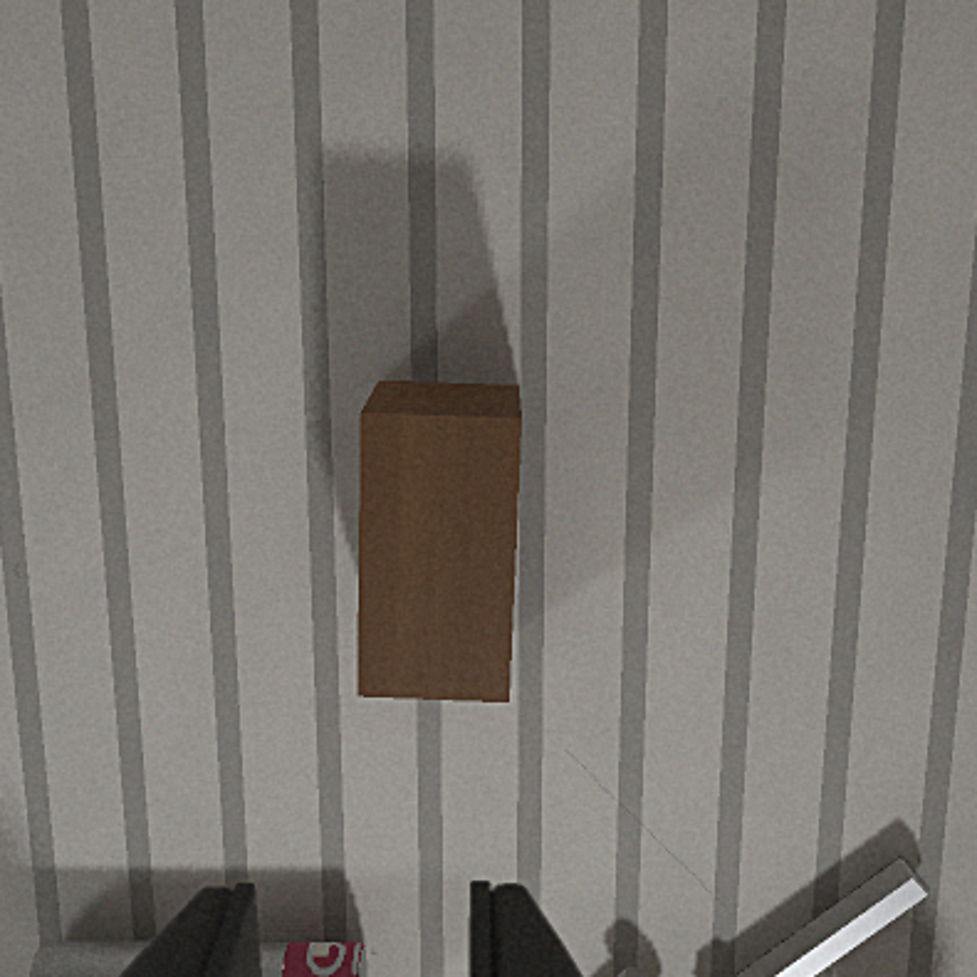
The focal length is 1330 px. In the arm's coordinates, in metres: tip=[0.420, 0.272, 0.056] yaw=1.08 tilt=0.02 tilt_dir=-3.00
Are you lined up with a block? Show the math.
Block: at (439, 540)
Spot straight below the gripper: (437, 527)
Error right in the picture ≈ 0.000 m
Error up in the picture ≈ -0.002 m
Picture right, in the arm's axes = (cos(yaw), sin(yaw)) = (cos(1.08), sin(1.08)) = (0.471, 0.882)
Picture up, in the arm's axes = (-sin(yaw), cos(yaw)) = (-0.882, 0.471)
Move = error right × picture right + error up × picture up = 0.000 × (0.471, 0.882) + (-0.002) × (-0.882, 0.471) = (0.002, -0.001) m
New position = tip + move = (0.420, 0.272) + (0.002, -0.001) = (0.422, 0.271) m
Length of the move = √(0.002² + (-0.001)²) = 0.002 m
Lined up (within 0.02 m)? 0.002 < 0.02, so yes
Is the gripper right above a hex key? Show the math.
Hex key: at (805, 960)
Spot straight below the gripper: (437, 527)
Error right in the picture ≈ 0.067 m
Error up in the picture ≈ -0.097 m
Picture right, in the arm's axes = (cos(yaw), sin(yaw)) = (cos(1.08), sin(1.08)) = (0.471, 0.882)
Picture up, in the arm's axes = (-sin(yaw), cos(yaw)) = (-0.882, 0.471)
Move = error right × picture right + error up × picture up = 0.067 × (0.471, 0.882) + (-0.097) × (-0.882, 0.471) = (0.117, 0.013) m
New position = tip + move = (0.420, 0.272) + (0.117, 0.013) = (0.537, 0.285) m
Length of the move = √(0.117² + 0.013²) = 0.118 m
Lined up (within 0.02 m)? 0.118 ≥ 0.02, so no
